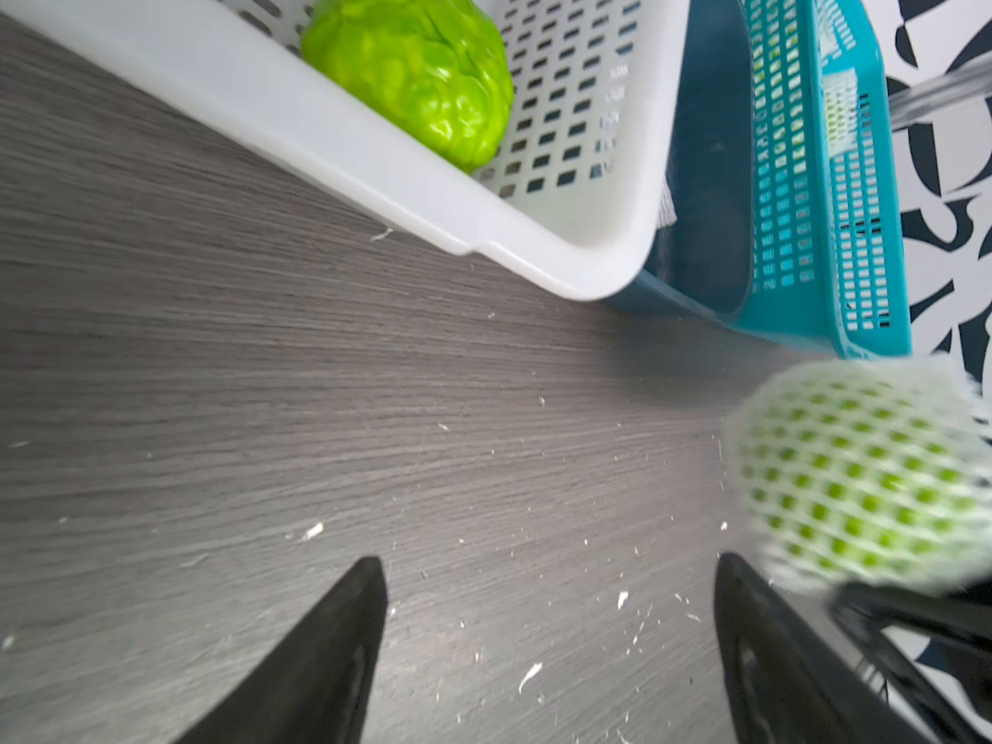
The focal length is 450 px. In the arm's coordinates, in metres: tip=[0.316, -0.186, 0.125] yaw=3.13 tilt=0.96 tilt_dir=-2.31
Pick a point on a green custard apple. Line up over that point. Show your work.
Green custard apple: pixel (403, 39)
Where the gripper would land: (348, 512)
Offset right in the picture ≈ -0.022 m (measured parallel to the ground, though from here the point appears right of the landing spot)
Offset up in the picture ≈ 0.135 m
Picture right, in the arm's axes = (cos(yaw), sin(yaw)) = (cos(3.13), sin(3.13)) = (-1.000, 0.012)
Picture up, in the arm's axes = (-sin(yaw), cos(yaw)) = (-0.012, -1.000)
Move = offset right × picture right + offset up × picture up = -0.022 × (-1.000, 0.012) + 0.135 × (-0.012, -1.000) = (0.020, -0.135) m
Goal = tip + move = (0.316, -0.186) + (0.020, -0.135) = (0.336, -0.321) m
Length of the move = √(0.020² + (-0.135)²) = 0.136 m
Lined up to begin with (within 0.02 m)? 0.136 ≥ 0.02, so no
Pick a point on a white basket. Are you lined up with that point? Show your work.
White basket: pixel (158, 9)
Where the gripper would land: (348, 512)
Offset right in the picture ≈ -0.073 m
Offset up in the picture ≈ 0.085 m
Picture right, in the arm's axes = (cos(yaw), sin(yaw)) = (cos(3.13), sin(3.13)) = (-1.000, 0.012)
Picture up, in the arm's axes = (-sin(yaw), cos(yaw)) = (-0.012, -1.000)
Move = offset right × picture right + offset up × picture up = -0.073 × (-1.000, 0.012) + 0.085 × (-0.012, -1.000) = (0.072, -0.086) m
Goal = tip + move = (0.316, -0.186) + (0.072, -0.086) = (0.388, -0.272) m
Length of the move = √(0.072² + (-0.086)²) = 0.112 m
Lined up (within 0.02 m)? 0.112 ≥ 0.02, so no
